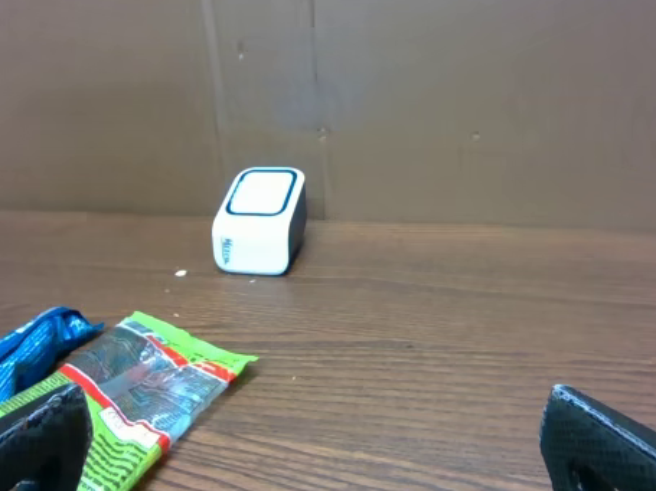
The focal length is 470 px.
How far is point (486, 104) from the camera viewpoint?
56.4 cm

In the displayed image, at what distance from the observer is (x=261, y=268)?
52.8 centimetres

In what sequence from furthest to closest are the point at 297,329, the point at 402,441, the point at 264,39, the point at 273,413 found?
the point at 264,39
the point at 297,329
the point at 273,413
the point at 402,441

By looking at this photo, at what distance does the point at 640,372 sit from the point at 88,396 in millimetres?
413

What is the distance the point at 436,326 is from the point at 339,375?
4.22 inches

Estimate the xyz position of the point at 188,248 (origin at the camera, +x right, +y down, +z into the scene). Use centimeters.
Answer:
(-18.4, 0.4, 60.9)

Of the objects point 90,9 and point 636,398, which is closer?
point 636,398

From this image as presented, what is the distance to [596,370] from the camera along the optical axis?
0.37 m

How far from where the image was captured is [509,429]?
32.0 centimetres

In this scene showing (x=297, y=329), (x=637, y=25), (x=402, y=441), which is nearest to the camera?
(x=402, y=441)

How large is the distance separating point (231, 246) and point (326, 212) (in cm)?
18.9

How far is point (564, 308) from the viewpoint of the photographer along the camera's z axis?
1.452 ft

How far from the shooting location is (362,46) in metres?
0.57

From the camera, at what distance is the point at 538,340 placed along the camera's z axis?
0.40m

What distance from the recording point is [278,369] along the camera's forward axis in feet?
1.27

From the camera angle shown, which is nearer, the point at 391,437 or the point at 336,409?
the point at 391,437

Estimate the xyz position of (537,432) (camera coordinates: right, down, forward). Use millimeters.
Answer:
(139, 125, 317)

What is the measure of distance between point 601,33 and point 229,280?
1.602 feet

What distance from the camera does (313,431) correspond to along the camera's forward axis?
327 millimetres

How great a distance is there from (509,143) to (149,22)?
1.622 ft

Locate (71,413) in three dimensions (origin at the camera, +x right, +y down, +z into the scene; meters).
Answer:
(-0.049, 0.032, 0.088)

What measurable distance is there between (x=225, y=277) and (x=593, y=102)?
1.527ft
